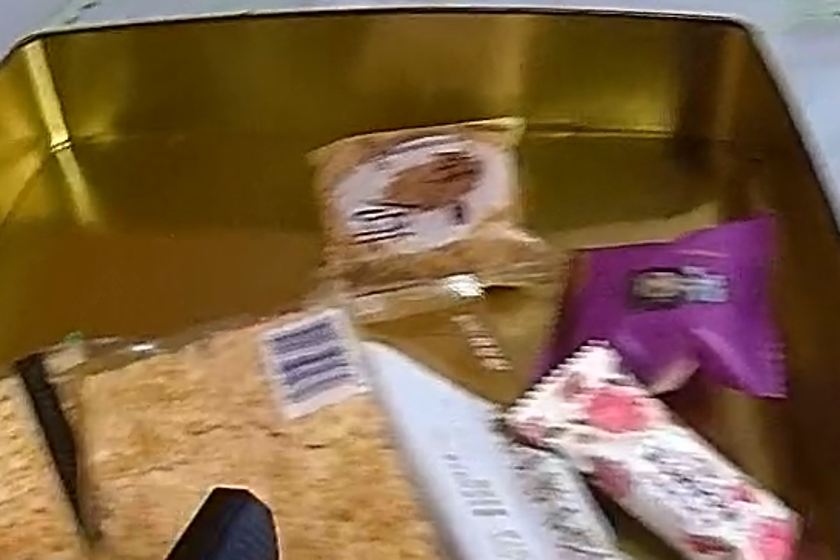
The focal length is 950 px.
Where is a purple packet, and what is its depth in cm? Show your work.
Pixel: (694, 313)
Endpoints: (565, 295), (771, 307)
Size in the image = sqrt((771 - 565)^2 + (307 - 295)^2) = 206 px
Physical size: about 5.4 cm
Depth = focal length * physical size / size in the image = 950 * 5.4 / 206 = 24.9 cm
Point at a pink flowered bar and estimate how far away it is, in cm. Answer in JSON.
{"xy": [663, 497], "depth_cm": 21.0}
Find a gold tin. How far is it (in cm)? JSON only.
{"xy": [79, 159], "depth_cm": 33.7}
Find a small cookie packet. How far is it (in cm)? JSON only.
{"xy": [417, 205], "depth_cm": 28.4}
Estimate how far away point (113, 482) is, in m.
0.189
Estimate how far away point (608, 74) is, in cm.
33.8
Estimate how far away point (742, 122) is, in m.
0.329
